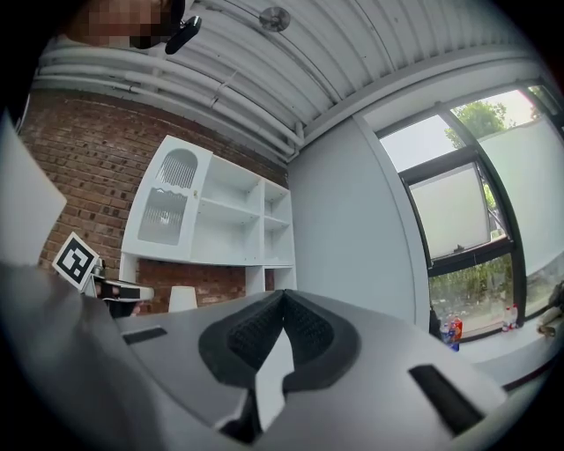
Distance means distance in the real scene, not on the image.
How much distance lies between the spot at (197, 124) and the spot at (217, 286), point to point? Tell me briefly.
About 152.5 cm.

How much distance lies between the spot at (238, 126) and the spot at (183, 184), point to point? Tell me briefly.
About 100.0 cm.

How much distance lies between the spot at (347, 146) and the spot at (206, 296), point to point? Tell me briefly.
About 179.1 cm.

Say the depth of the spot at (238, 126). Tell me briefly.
I'd estimate 115.0 cm.

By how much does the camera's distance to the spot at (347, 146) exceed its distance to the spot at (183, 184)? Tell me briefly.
60.5 cm.

